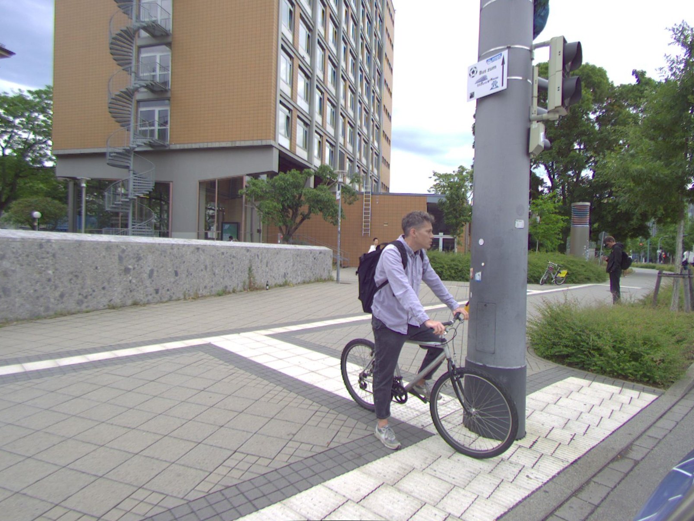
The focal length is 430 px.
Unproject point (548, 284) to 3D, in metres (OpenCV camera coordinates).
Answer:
(9.07, 1.03, 19.62)

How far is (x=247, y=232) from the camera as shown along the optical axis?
92.7ft

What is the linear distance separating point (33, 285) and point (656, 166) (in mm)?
11915

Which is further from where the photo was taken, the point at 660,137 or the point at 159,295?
the point at 660,137

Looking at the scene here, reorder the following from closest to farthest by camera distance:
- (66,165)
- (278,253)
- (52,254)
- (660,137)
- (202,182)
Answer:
(52,254) < (660,137) < (278,253) < (202,182) < (66,165)

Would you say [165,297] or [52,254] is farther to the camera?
[165,297]

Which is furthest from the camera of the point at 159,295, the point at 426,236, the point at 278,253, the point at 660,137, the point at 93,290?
the point at 278,253

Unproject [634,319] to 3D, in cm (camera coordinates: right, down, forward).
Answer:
(418, 83, 634)

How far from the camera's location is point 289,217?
2700cm

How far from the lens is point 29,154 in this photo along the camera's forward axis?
4763 cm

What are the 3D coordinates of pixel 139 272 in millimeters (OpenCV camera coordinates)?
(-4324, 231, 8910)

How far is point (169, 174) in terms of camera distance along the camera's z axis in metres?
29.2

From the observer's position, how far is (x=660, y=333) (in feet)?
18.0

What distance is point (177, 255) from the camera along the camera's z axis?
9.80 meters

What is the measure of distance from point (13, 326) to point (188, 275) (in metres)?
3.97

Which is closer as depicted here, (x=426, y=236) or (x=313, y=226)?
(x=426, y=236)

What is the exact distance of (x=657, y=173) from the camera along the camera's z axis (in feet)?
29.2

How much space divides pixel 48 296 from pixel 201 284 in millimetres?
3626

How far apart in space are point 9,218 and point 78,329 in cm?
3297

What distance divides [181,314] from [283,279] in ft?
20.1

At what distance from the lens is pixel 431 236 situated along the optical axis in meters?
3.31

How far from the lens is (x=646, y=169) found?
886 cm

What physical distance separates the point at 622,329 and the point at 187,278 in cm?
860
